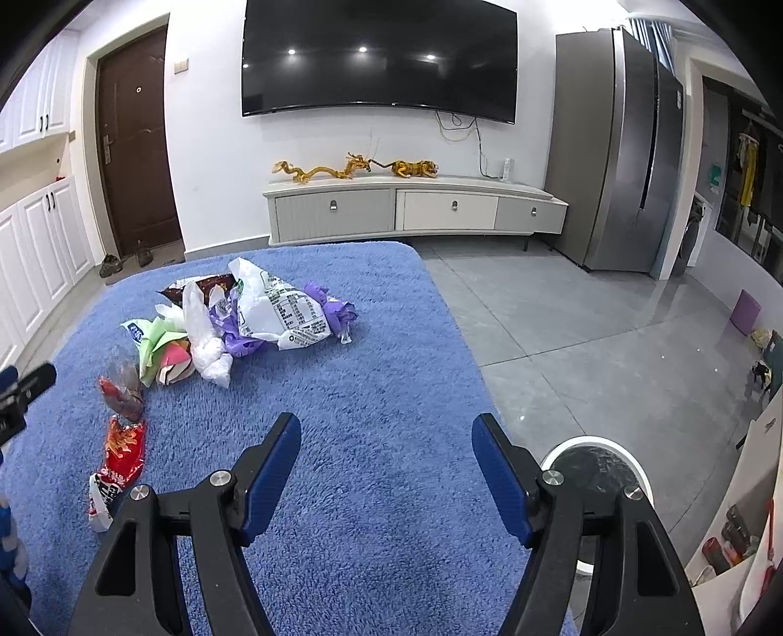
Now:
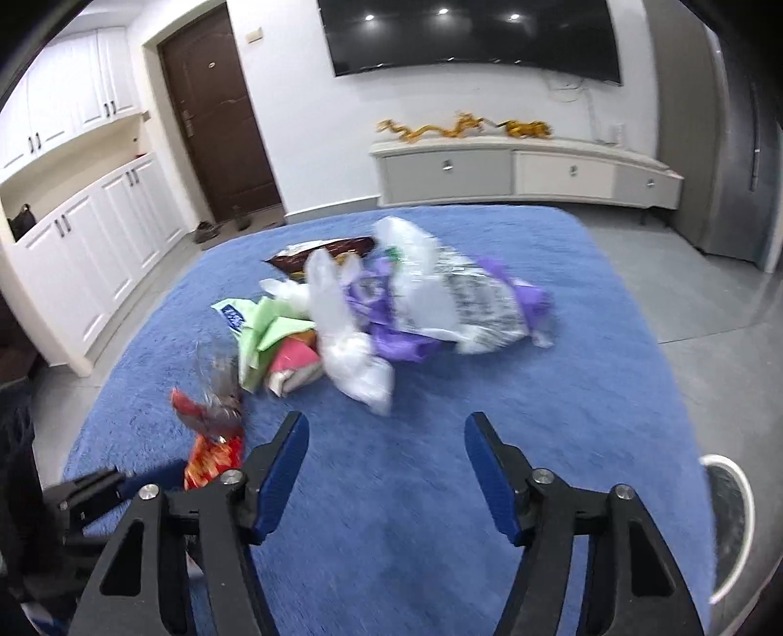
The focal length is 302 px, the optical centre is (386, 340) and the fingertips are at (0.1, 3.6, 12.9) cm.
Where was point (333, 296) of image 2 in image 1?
[199, 314]
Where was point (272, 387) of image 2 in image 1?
[161, 379]
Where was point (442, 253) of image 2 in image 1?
[272, 281]
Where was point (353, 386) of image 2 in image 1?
[209, 371]
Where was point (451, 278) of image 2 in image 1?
[277, 298]
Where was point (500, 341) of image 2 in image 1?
[310, 340]
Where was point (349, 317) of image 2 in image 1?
[209, 328]
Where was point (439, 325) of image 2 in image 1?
[266, 331]
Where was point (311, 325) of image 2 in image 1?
[185, 335]
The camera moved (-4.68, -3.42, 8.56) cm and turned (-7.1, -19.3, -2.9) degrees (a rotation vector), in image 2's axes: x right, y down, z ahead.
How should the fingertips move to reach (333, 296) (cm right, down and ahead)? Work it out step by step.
Same point in image 1: (199, 314)
Lens distortion: too large to triangulate
Estimated depth ≈ 17.6 cm
Right of the camera = (x − centre x) × depth ÷ focal length = (333 − 386) × 17.6 ÷ 302 = -3.1 cm
Down from the camera = (y − centre y) × depth ÷ focal length = (296 − 340) × 17.6 ÷ 302 = -2.6 cm
From the fingertips = (right, down, depth) − fingertips = (-3.1, -2.6, 17.6) − (0.1, 3.6, 12.9) = (-3.2, -6.2, 4.7) cm
Between the fingers? no
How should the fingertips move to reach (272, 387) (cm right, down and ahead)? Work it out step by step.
Same point in image 1: (161, 379)
Lens distortion: too large to triangulate
Estimated depth ≈ 18.5 cm
Right of the camera ≈ -7.4 cm
Down from the camera ≈ 3.0 cm
From the fingertips = (right, down, depth) − fingertips = (-7.4, 3.0, 18.5) − (0.1, 3.6, 12.9) = (-7.5, -0.6, 5.6) cm
Between the fingers? no
